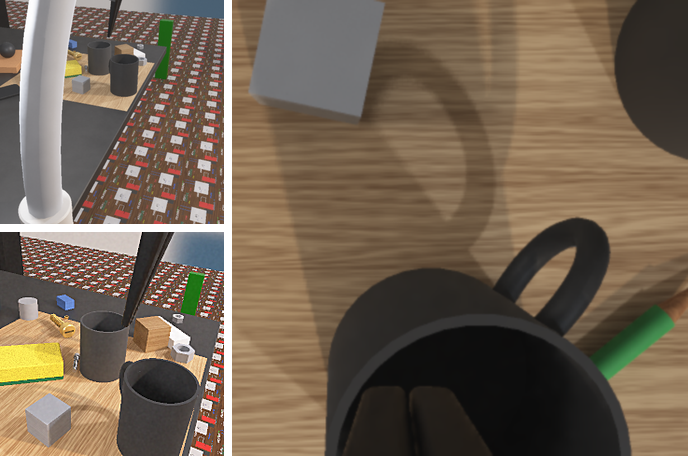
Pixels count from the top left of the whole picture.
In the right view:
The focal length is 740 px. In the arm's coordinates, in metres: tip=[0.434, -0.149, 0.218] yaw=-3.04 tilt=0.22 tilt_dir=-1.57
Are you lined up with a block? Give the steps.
Block: at (316, 56)
Where the gripper would land: (365, 273)
Offset right in the image ~ -0.020 m
Offset up in the image ~ 0.080 m
Image right, in the arm's axes = (cos(yaw), sin(yaw)) = (cos(-3.04), sin(-3.04)) = (-0.995, -0.101)
Image up, in the arm's axes = (-sin(yaw), cos(yaw)) = (0.101, -0.995)
Move = offset right * image right + offset up * image up = -0.020 * (-0.995, -0.101) + 0.080 * (0.101, -0.995) = (0.028, -0.078) m
Goal = tip + move = (0.434, -0.149) + (0.028, -0.078) = (0.462, -0.227) m
Length of the move = sqrt(0.028**2 + (-0.078)**2) = 0.083 m
Lined up (within 0.02 m)? 0.083 >= 0.02, so no
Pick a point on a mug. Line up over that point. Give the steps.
Mug: at (486, 361)
Where the gripper would land: (365, 273)
Offset right in the image ~ 0.049 m
Offset up in the image ~ -0.034 m
Image right, in the arm's axes = (cos(yaw), sin(yaw)) = (cos(-3.04), sin(-3.04)) = (-0.995, -0.101)
Image up, in the arm's axes = (-sin(yaw), cos(yaw)) = (0.101, -0.995)
Move = offset right * image right + offset up * image up = 0.049 * (-0.995, -0.101) + (-0.034) * (0.101, -0.995) = (-0.052, 0.029) m
Goal = tip + move = (0.434, -0.149) + (-0.052, 0.029) = (0.382, -0.120) m
Length of the move = sqrt((-0.052)**2 + 0.029**2) = 0.060 m
Already lined up (within 0.02 m)? 0.060 >= 0.02, so no
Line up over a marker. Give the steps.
Marker: at (645, 331)
Where the gripper would land: (365, 273)
Offset right in the image ~ 0.111 m
Offset up in the image ~ -0.020 m
Image right, in the arm's axes = (cos(yaw), sin(yaw)) = (cos(-3.04), sin(-3.04)) = (-0.995, -0.101)
Image up, in the arm's axes = (-sin(yaw), cos(yaw)) = (0.101, -0.995)
Move = offset right * image right + offset up * image up = 0.111 * (-0.995, -0.101) + (-0.020) * (0.101, -0.995) = (-0.112, 0.009) m
Goal = tip + move = (0.434, -0.149) + (-0.112, 0.009) = (0.322, -0.140) m
Length of the move = sqrt((-0.112)**2 + 0.009**2) = 0.112 m
Already lined up (within 0.02 m)? 0.112 >= 0.02, so no
